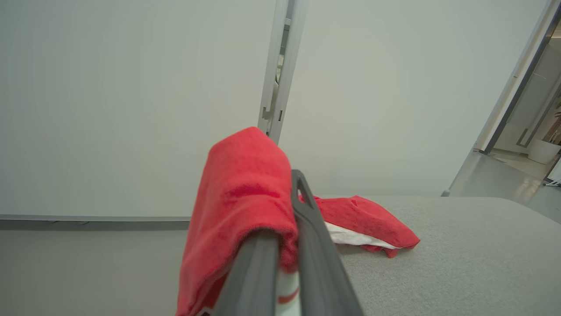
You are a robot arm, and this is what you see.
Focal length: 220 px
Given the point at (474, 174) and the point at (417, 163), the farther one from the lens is the point at (474, 174).
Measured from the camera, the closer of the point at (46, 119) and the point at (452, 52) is the point at (46, 119).
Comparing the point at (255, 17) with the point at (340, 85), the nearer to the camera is the point at (255, 17).
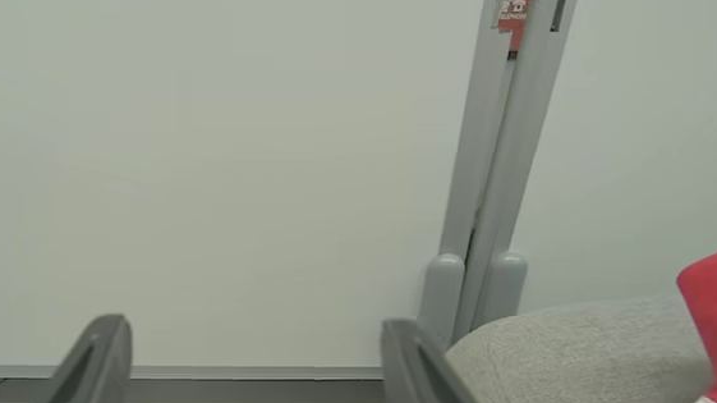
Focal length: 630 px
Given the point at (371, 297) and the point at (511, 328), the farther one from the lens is the point at (371, 297).
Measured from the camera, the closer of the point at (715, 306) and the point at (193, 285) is the point at (715, 306).
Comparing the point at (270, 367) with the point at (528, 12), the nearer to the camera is the point at (528, 12).
